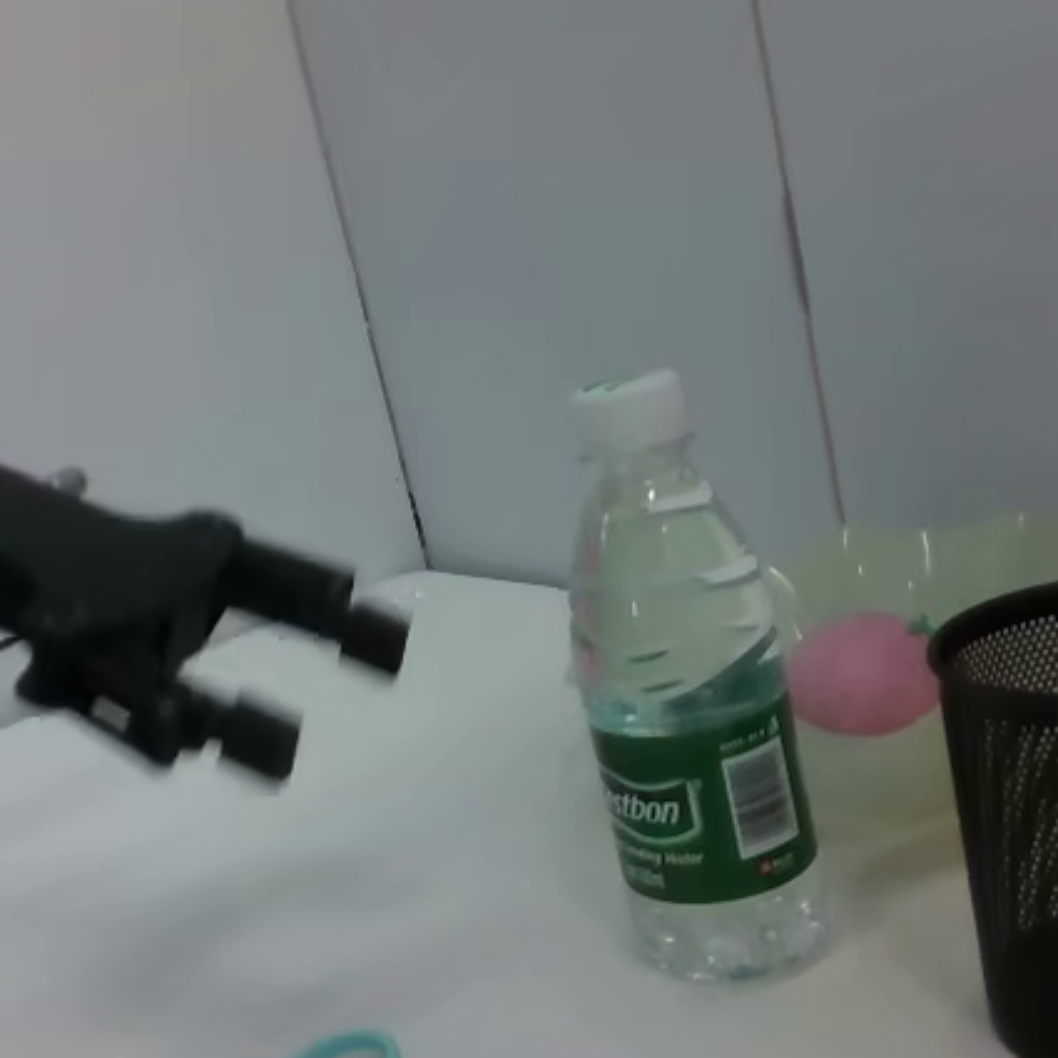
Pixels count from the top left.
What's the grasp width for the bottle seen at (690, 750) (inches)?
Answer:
It measures about 2.4 in.
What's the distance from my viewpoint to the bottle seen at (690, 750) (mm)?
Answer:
It's about 431 mm away.
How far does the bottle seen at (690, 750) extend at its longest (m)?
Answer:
Estimated 0.180 m.
